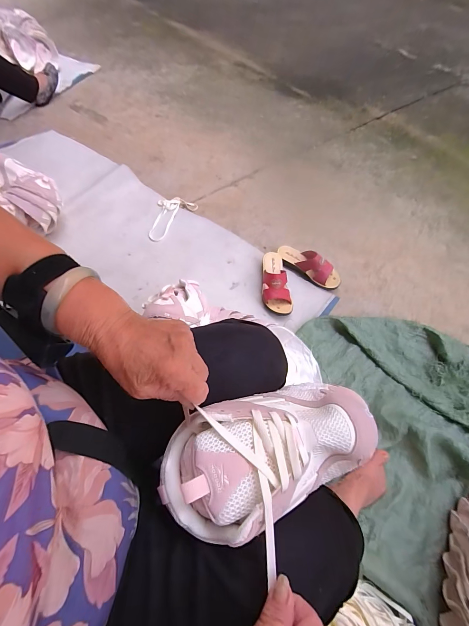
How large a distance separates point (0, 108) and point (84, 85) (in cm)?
48.3

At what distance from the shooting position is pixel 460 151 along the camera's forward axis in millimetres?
1352

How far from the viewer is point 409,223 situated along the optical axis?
109.9 cm

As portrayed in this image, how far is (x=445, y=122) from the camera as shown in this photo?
1505 millimetres

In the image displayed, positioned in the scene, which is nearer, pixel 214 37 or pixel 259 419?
pixel 259 419

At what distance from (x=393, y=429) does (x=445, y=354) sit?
272 mm

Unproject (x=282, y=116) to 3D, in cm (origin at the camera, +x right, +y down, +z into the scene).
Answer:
(26.4, -108.5, 156.4)

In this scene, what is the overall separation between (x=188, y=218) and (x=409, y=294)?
0.82 metres

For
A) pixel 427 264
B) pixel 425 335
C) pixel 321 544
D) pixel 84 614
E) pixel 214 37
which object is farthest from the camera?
pixel 214 37

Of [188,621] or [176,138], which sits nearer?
[188,621]

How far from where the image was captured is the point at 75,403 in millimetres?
289

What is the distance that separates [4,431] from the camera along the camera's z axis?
0.571 ft

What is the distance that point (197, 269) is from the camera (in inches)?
38.11

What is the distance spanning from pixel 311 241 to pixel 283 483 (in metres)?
0.95

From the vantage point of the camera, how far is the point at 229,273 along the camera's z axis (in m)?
0.95

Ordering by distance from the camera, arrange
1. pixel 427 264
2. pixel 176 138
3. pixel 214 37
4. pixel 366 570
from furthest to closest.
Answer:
pixel 214 37
pixel 176 138
pixel 427 264
pixel 366 570

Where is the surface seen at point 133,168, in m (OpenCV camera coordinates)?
(-0.429, -0.613, 1.203)

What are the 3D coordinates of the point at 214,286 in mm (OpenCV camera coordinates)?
(-67, -88, 941)

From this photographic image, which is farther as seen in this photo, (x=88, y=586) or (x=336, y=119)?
(x=336, y=119)

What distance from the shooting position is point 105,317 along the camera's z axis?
0.25 metres

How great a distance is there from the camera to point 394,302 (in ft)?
2.97

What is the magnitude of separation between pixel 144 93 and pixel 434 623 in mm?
2204

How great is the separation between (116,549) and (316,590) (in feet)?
0.60
